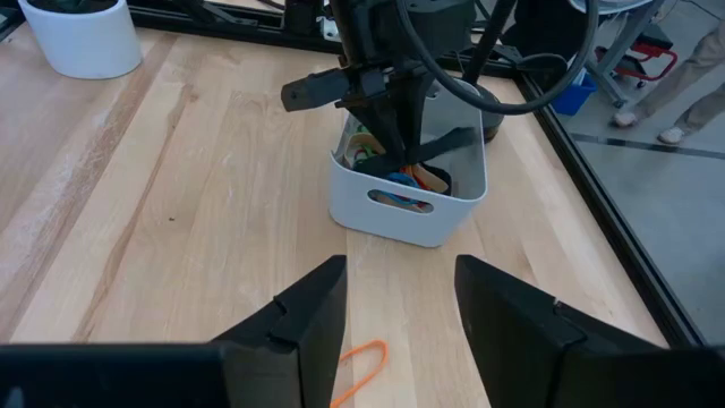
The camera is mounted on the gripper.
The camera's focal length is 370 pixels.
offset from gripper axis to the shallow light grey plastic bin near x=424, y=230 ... 4.4 centimetres right, 8.3 centimetres down
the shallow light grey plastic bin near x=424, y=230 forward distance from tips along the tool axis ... 21.2 centimetres
